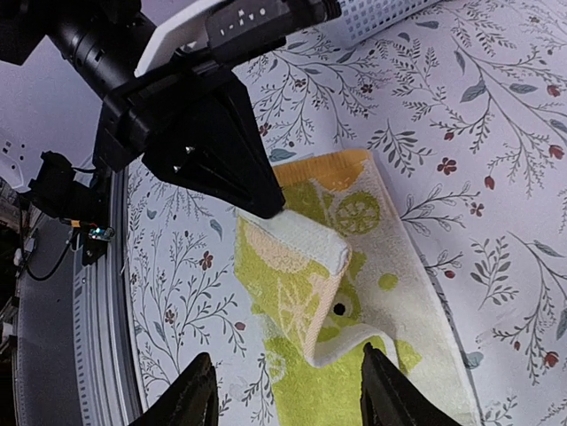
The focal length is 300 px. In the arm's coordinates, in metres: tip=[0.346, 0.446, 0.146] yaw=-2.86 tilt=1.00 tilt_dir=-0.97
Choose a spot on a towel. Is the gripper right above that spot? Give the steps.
Towel: pixel (363, 267)
Going straight down, the gripper lands at: (367, 357)
Offset right in the image ≈ 0.005 m
Offset up in the image ≈ 0.067 m
Image right, in the arm's axes = (cos(yaw), sin(yaw)) = (cos(-2.86), sin(-2.86)) = (-0.961, -0.278)
Image up, in the arm's axes = (-sin(yaw), cos(yaw)) = (0.278, -0.961)
Move = offset right · image right + offset up · image up = 0.005 · (-0.961, -0.278) + 0.067 · (0.278, -0.961) = (0.014, -0.066) m
Target = tip + move = (0.346, 0.446) + (0.014, -0.066) = (0.360, 0.380) m
Length of the move = √(0.014² + (-0.066)²) = 0.067 m
Lined up (within 0.02 m)? 0.067 ≥ 0.02, so no
